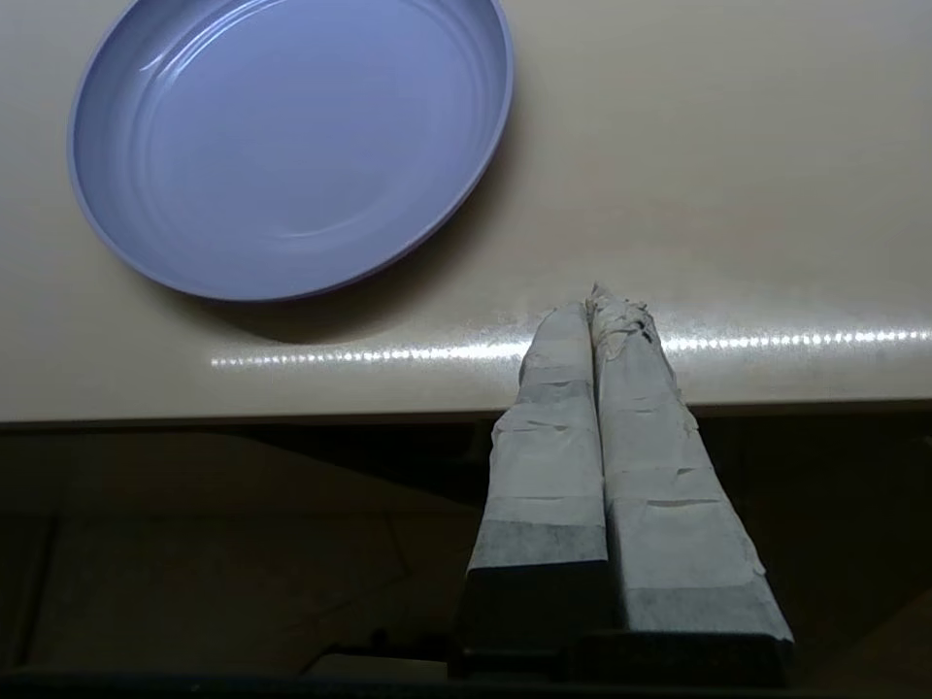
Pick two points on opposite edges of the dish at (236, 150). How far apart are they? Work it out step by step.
Actual size ≈ 18.4 cm
Edges: (67, 150), (495, 150)
Size in the image = 495 − 67 = 428 px
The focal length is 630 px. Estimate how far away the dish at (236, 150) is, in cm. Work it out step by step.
Depth = focal length × actual size ÷ size in the image = 630 × 18.4 ÷ 428 = 27.1 cm
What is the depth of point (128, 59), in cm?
29.2
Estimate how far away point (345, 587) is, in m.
1.150
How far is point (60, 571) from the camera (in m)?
1.199
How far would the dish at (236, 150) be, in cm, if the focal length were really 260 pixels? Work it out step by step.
Depth = focal length × actual size ÷ size in the image = 260 × 18.4 ÷ 428 = 11.2 cm
